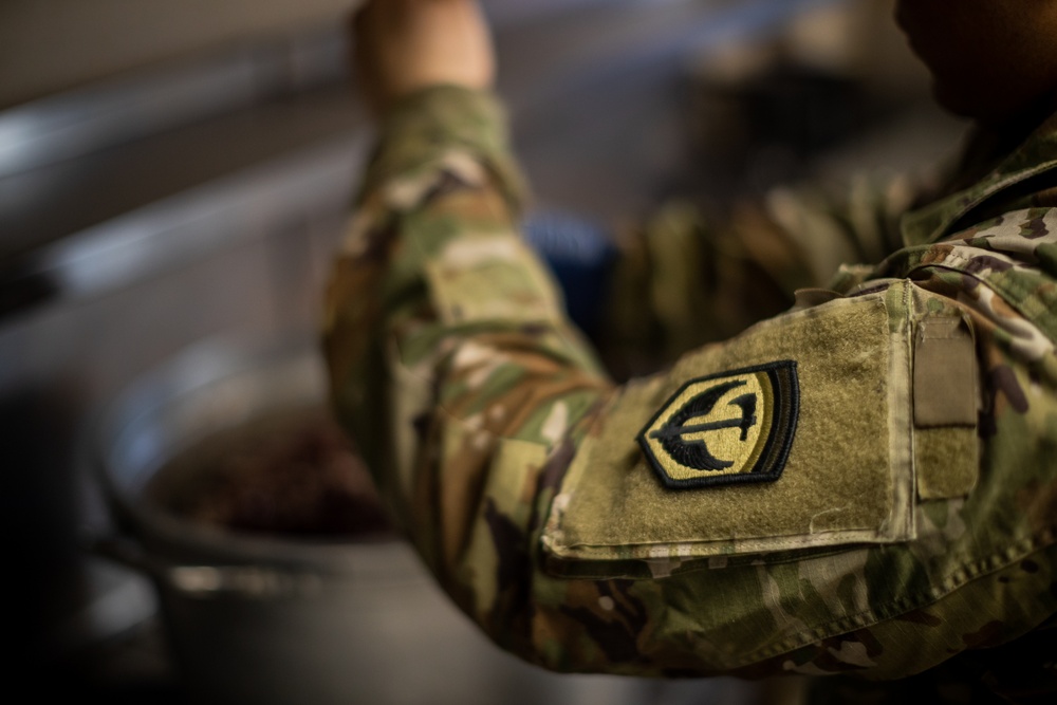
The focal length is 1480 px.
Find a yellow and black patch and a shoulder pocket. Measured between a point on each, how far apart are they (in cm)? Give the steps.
Yellow and black patch: at (725, 428), depth ≈ 63.4 cm
Shoulder pocket: at (753, 450), depth ≈ 62.6 cm
Difference across the image ≈ 1.4 cm
Depth difference = 63.4 − 62.6 = 0.8 cm
Distance = √(difference across the image² + depth difference²) = √(1.4² + 0.8²) = 1.6 cm
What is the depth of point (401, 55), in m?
0.82
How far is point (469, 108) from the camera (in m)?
0.81
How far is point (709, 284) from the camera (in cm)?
94.0
